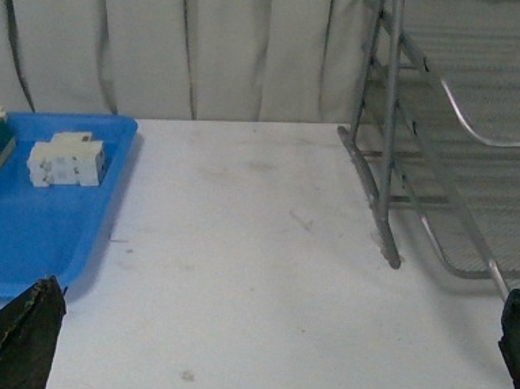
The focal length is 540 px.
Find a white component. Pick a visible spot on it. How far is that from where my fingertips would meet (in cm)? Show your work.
Where the fingertips would meet: at (272, 284), depth ≈ 10.2 cm
White component: at (69, 159), depth ≈ 59.1 cm
Forward = object depth − fingertip depth = 59.1 − 10.2 = 48.9 cm
Right of the fingertips ≈ -17.8 cm
Down from the fingertips ≈ -3.4 cm
Straight-line distance = √(forward² + right² + down²) = √(48.9² + (-17.8)² + (-3.4)²) = 52.1 cm
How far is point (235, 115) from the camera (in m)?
0.75
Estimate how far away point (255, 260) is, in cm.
51.0
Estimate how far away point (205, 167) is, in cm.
65.7
